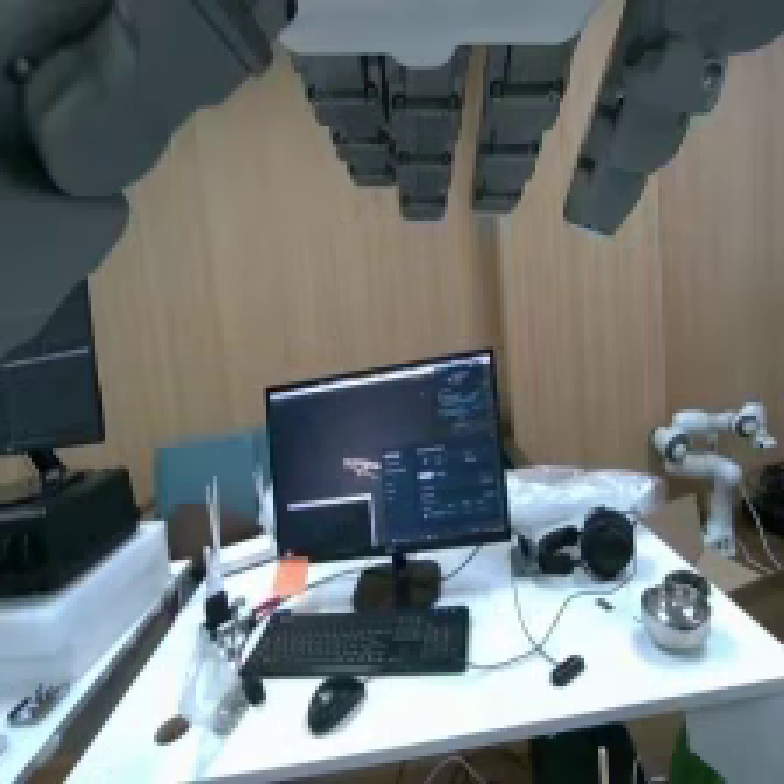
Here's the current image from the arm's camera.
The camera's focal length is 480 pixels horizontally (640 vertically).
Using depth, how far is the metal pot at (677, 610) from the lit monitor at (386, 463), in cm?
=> Approx. 60.8 centimetres
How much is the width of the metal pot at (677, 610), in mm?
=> Approx. 108 millimetres
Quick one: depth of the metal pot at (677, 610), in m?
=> Approx. 0.845 metres
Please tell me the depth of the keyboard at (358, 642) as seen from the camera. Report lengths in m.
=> Approx. 0.965 metres
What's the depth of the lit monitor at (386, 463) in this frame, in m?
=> Approx. 1.110 metres
